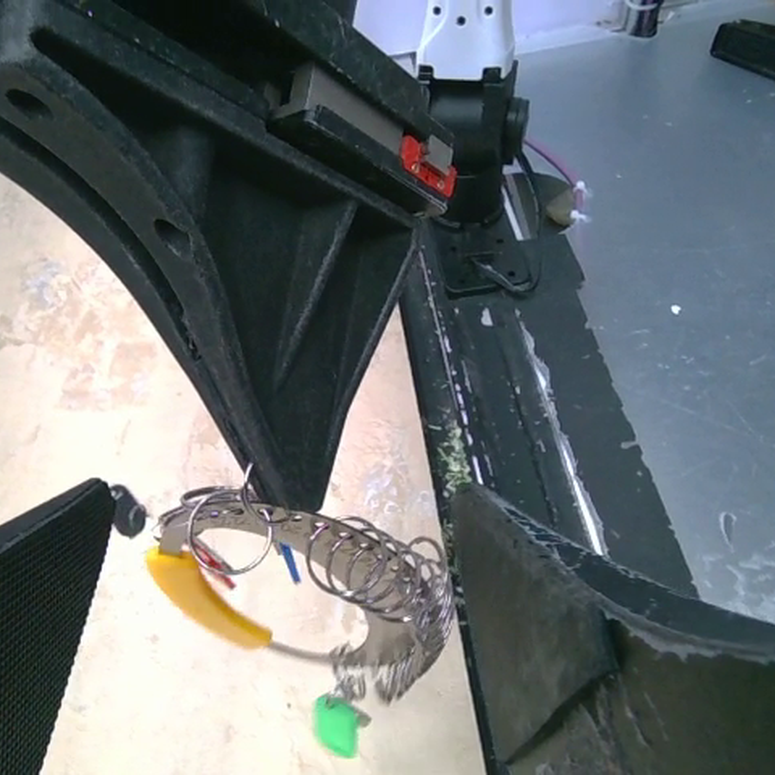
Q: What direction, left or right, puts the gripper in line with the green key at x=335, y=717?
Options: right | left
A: right
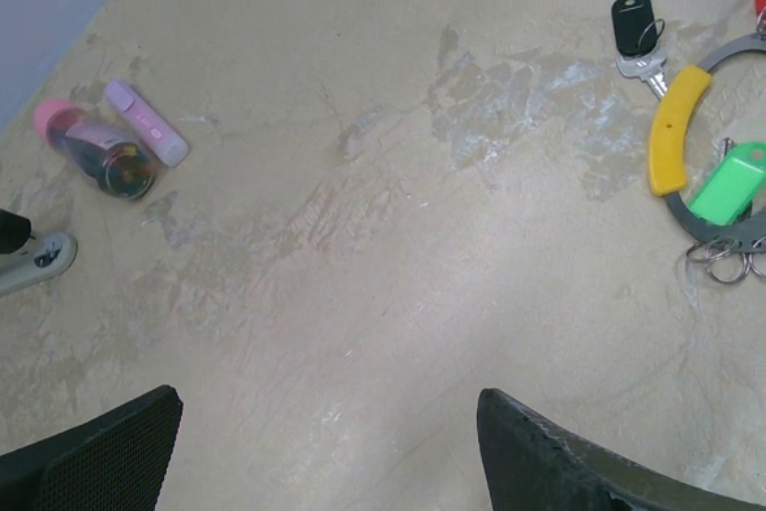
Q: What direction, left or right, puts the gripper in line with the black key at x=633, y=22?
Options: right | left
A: right
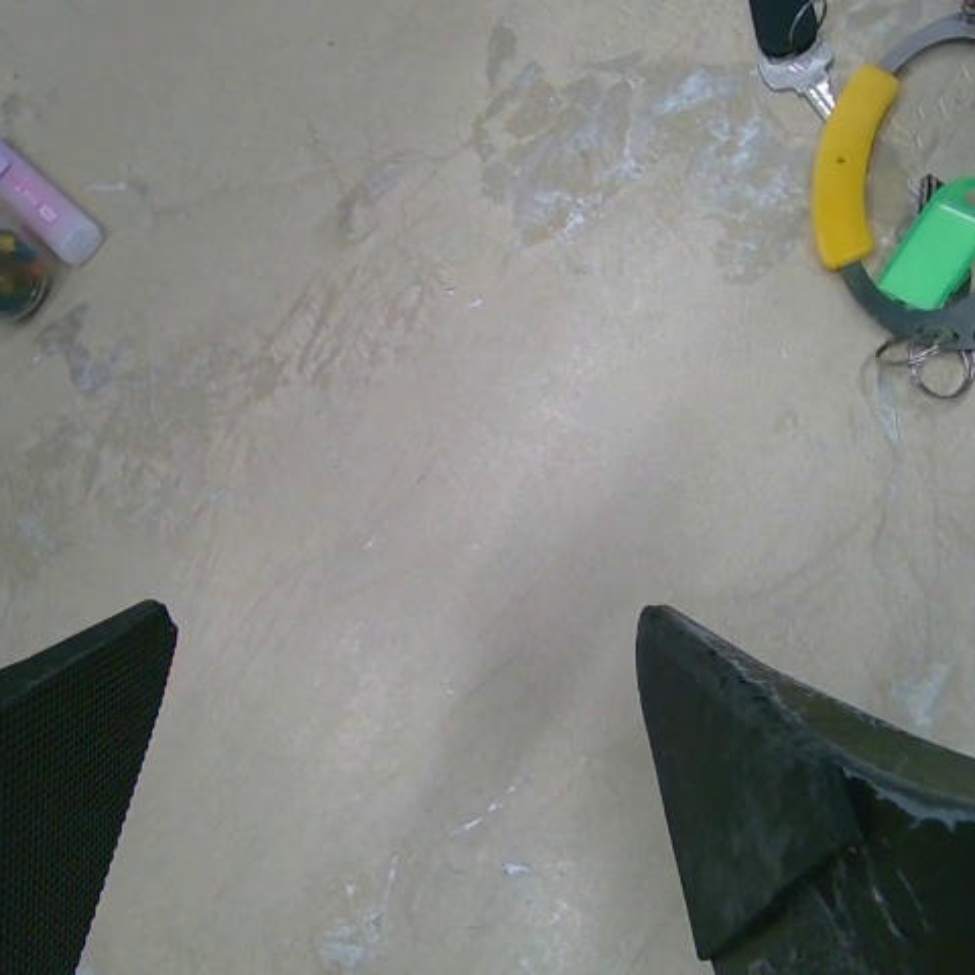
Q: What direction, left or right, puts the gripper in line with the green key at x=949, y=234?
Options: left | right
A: right
